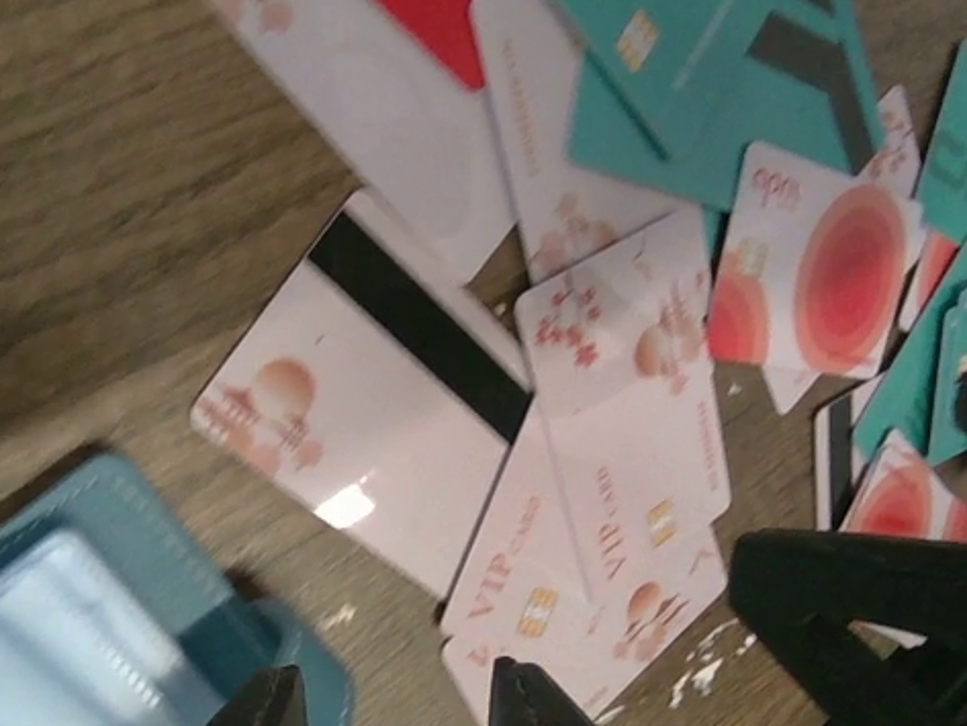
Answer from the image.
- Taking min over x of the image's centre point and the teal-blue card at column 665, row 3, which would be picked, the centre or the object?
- The centre.
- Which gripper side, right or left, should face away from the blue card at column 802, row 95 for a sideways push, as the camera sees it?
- Left.
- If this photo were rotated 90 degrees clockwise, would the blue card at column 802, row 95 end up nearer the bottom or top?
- Bottom.
